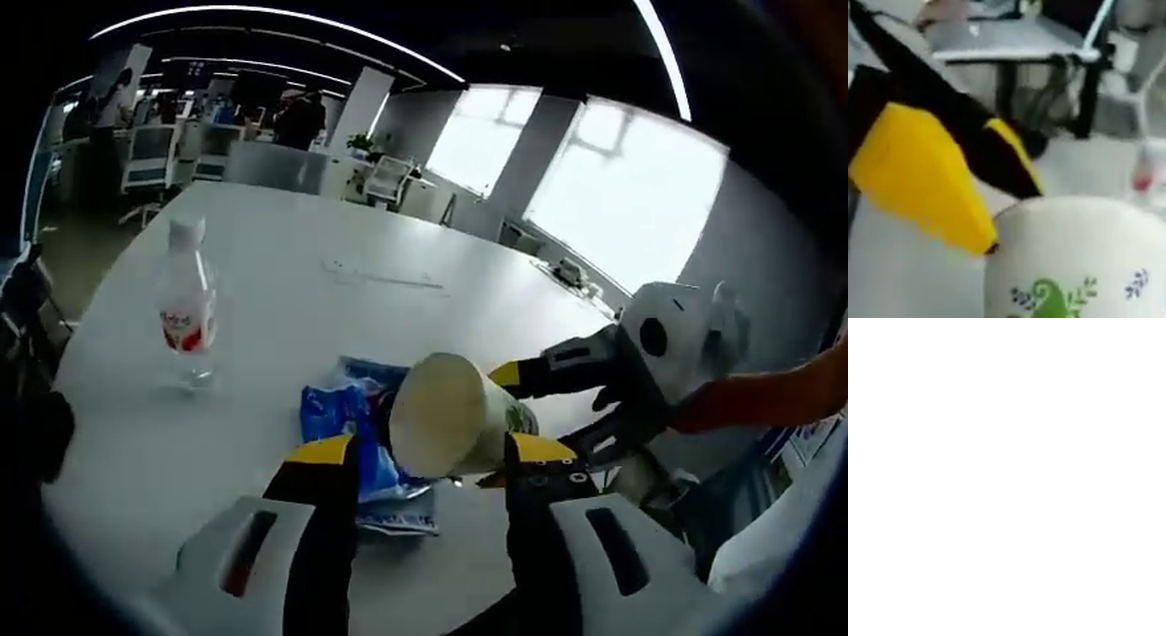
[request] If I'm looking through this camera, how far away is the spot at pixel 1053,35? Answer in a sentence.
[reply] I'd estimate 0.554 m.
[request] Find the distance between the spot at pixel 906,248 and the camera. Answer in a sentence.
[reply] I'd estimate 0.314 m.
[request] Which is at a greater distance from the camera, the spot at pixel 1083,210 or the spot at pixel 938,291? Answer in a sentence.
[reply] The spot at pixel 938,291 is the more distant one.
[request] How far is the spot at pixel 891,198 from where the picture was taken? Answer in a sentence.
[reply] I'd estimate 0.087 m.
[request] I need to know: is the spot at pixel 981,175 nearer the camera than the spot at pixel 909,160 is?
[reply] no
[request] How far is the spot at pixel 891,198 located from the spot at pixel 1053,35? Tell me briefly.
[reply] approx 0.528 m
